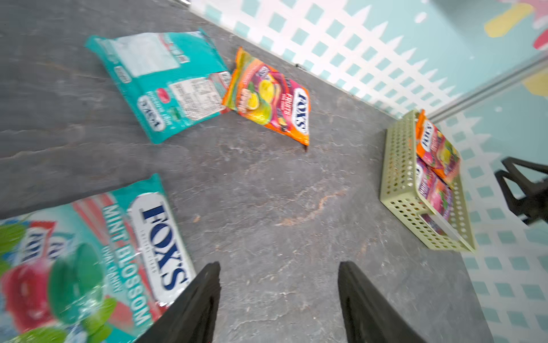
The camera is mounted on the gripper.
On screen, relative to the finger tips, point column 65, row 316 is lower.
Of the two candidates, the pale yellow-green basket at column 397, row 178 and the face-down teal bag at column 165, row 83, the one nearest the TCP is the face-down teal bag.
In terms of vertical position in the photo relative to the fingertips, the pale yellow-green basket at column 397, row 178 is further up.
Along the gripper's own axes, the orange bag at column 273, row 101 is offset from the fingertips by 0.6 centimetres left, 3.2 centimetres up and 28.6 centimetres forward.
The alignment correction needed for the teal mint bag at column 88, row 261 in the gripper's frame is 15.3 centimetres left and 4.7 centimetres down.
